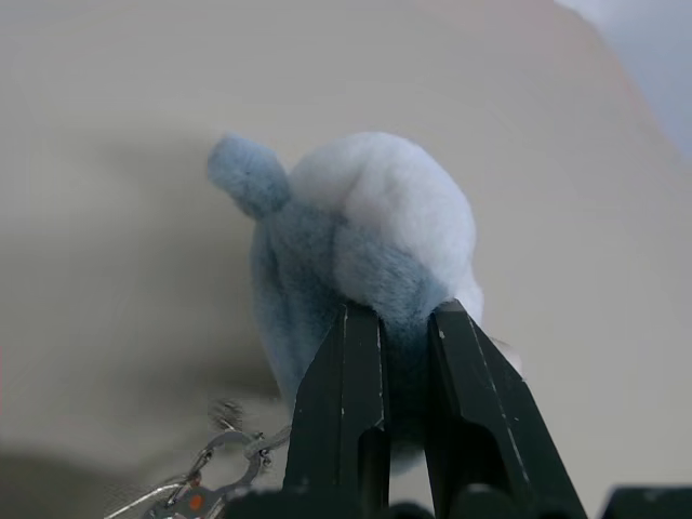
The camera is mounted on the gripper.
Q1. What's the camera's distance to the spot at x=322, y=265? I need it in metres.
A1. 0.088 m

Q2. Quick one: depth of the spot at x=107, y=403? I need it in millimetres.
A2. 115 mm

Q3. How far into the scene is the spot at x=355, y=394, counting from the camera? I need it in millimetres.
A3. 64 mm

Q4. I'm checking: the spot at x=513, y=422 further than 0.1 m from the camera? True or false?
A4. false

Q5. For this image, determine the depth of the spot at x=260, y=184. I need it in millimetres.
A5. 95 mm

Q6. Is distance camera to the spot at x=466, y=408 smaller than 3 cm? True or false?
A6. false

